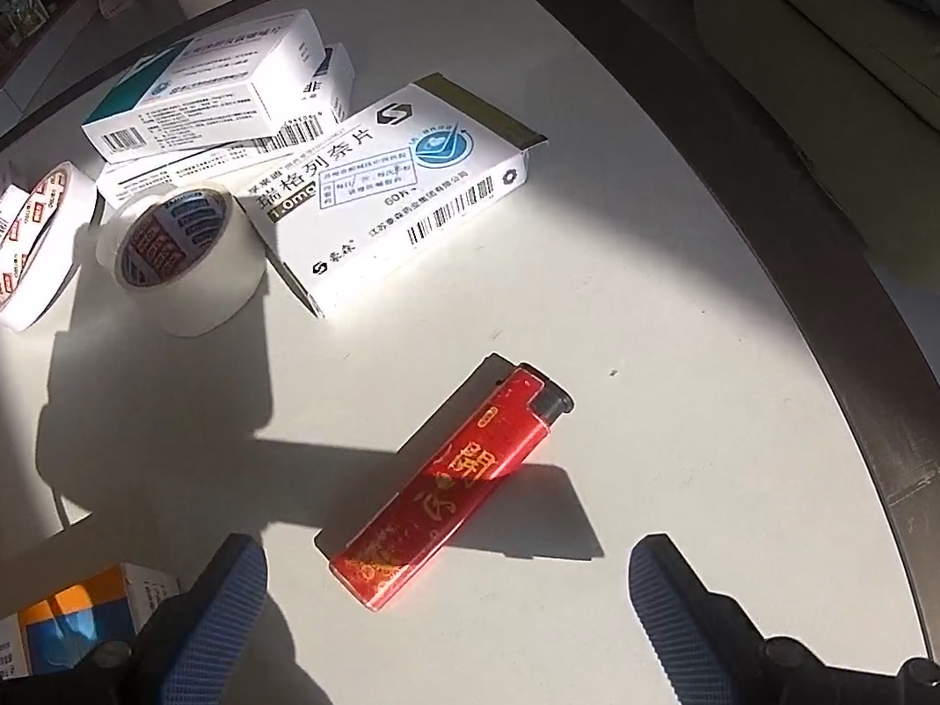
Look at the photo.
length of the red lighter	7.5 centimetres
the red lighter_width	1.7 centimetres
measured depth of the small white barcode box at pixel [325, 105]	19.8 centimetres
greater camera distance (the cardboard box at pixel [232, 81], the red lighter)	The cardboard box
